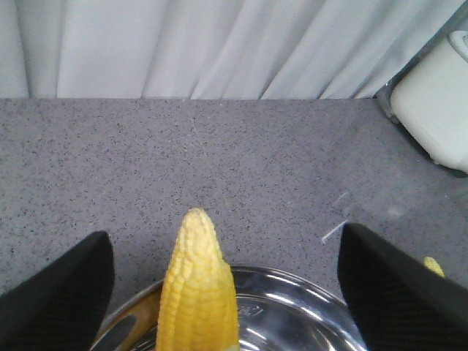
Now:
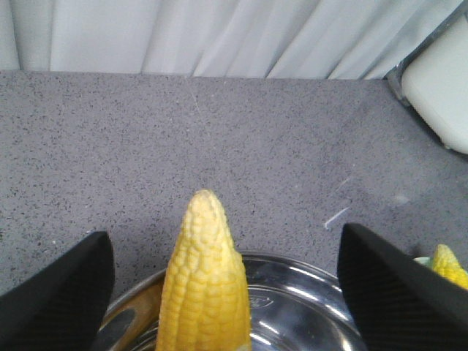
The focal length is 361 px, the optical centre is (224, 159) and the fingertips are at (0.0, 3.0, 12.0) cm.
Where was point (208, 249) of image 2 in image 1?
[200, 260]
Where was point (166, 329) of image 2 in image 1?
[164, 331]
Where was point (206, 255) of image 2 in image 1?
[198, 265]
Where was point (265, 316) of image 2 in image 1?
[254, 324]
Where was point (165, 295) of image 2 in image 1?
[163, 301]
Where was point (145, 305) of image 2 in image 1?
[145, 312]
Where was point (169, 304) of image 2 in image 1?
[166, 309]
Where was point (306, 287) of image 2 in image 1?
[293, 296]
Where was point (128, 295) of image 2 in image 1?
[129, 302]
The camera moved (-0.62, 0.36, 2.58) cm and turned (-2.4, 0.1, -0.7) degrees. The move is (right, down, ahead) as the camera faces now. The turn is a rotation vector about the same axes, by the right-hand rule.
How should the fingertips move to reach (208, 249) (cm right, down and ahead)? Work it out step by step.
Same point in image 1: (200, 260)
Lens distortion: small
Corrected for the turn = (200, 260) rotated by (2.4, -0.1, 0.7) degrees = (198, 244)
Shift in x = 198 − 208 = -10 px
Pixels from centre = 198 − 224 = -26 px
Depth = (focal length × move right − pixels from centre × move ahead) / shift = (361 × (-0.62) − (-26) × 2.58) / (-10) = (-223.82 − (-67.08)) / (-10) = -156.74 / (-10) = 15.7 cm
Right of the camera = (x − centre x) × depth / focal length = (208 − 224) × 15.7 / 361 = -0.7 cm
Down from the camera = (y − centre y) × depth / focal length = (249 − 159) × 15.7 / 361 = 3.9 cm
Offset = (right, down, depth) − fingertips = (-0.7, 3.9, 15.7) − (0.0, 3.0, 12.0) = (-0.7, 0.9, 3.7) cm
If I closed now, would that point be between the fingertips? no
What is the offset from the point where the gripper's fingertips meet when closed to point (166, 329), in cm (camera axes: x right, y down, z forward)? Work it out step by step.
Same point in image 1: (164, 331)
Lens distortion: small
Corrected for the turn = (164, 331) rotated by (2.4, -0.1, 0.7) degrees = (163, 312)
Shift in y = 312 − 329 = -17 px
Pixels from centre = 312 − 159 = 153 px
Depth = (focal length × move down − pixels from centre × move ahead) / shift = (361 × 0.36 − 153 × 2.58) / (-17) = (129.96 − 394.74) / (-17) = -264.78 / (-17) = 15.6 cm
Right of the camera = (x − centre x) × depth / focal length = (166 − 224) × 15.6 / 361 = -2.5 cm
Down from the camera = (y − centre y) × depth / focal length = (329 − 159) × 15.6 / 361 = 7.3 cm
Offset = (right, down, depth) − fingertips = (-2.5, 7.3, 15.6) − (0.0, 3.0, 12.0) = (-2.5, 4.3, 3.6) cm
If I closed now, would that point be between the fingertips? no
